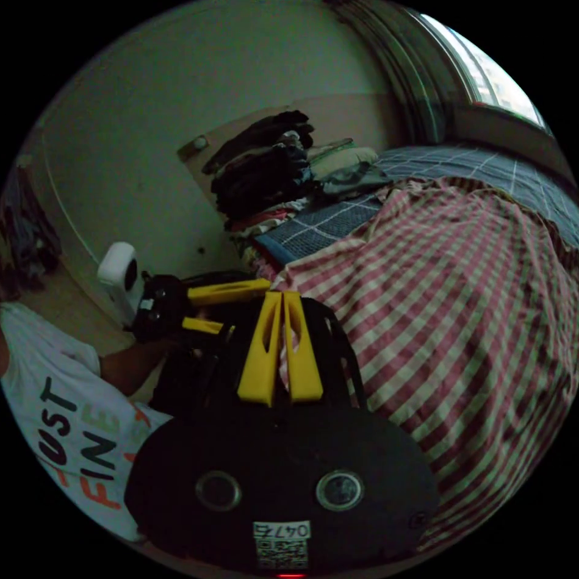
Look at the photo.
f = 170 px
Q: I need to know: is the surface at (174, 185) over 200cm from the camera? Return a boolean.
A: False
Q: I need to know: is the surface at (263, 202) over 200cm from the camera? Return a boolean.
A: False
Q: I need to know: is the surface at (389, 206) over 20cm from the camera? Return a boolean.
A: True
